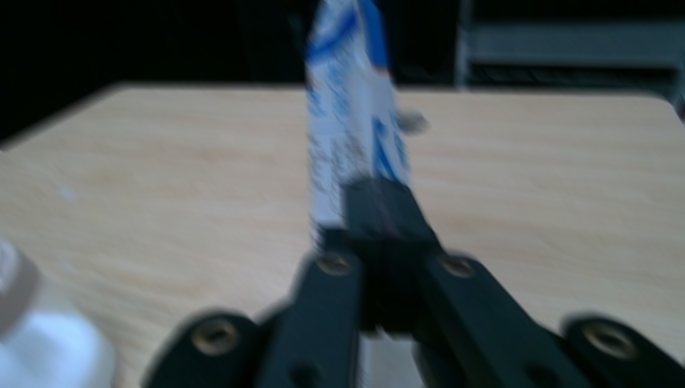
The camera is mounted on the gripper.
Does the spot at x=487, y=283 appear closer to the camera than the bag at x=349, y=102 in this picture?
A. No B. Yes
B
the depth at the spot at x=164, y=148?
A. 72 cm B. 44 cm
B
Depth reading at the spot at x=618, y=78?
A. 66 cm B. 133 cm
B
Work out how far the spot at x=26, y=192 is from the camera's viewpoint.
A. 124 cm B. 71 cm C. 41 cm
C
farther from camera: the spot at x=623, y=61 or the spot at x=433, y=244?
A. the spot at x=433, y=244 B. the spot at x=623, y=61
B
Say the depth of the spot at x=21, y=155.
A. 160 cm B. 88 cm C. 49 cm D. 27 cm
C
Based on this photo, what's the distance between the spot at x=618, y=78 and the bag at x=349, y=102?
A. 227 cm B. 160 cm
B
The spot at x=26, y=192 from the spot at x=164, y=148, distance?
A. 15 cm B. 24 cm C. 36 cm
A
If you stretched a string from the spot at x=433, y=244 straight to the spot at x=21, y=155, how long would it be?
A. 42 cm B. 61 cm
B
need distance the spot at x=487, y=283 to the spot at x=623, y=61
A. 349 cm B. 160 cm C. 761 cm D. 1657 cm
B
